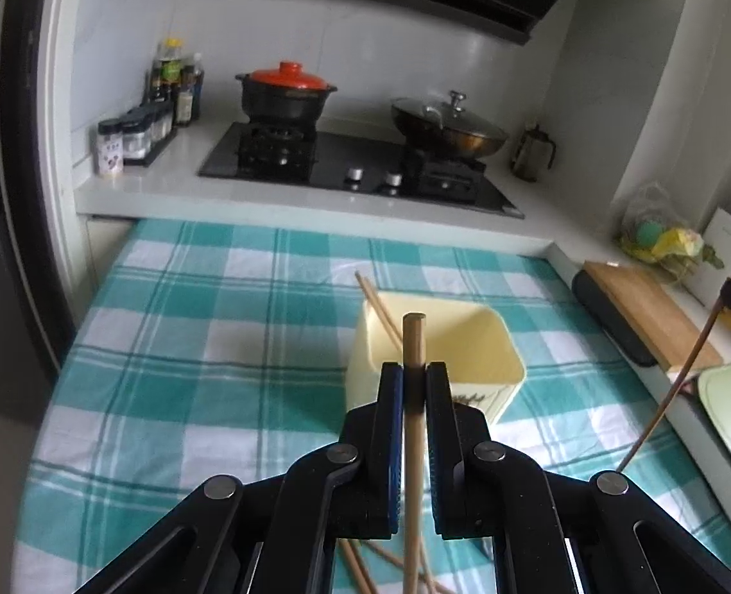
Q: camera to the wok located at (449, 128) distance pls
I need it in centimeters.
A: 82.1 cm
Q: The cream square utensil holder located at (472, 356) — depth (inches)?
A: 18.6 in
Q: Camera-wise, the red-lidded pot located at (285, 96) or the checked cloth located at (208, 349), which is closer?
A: the checked cloth
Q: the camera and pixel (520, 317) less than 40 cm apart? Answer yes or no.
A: no
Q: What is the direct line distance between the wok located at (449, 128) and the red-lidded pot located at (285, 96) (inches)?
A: 14.8 in
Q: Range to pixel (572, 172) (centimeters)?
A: 105.4 cm
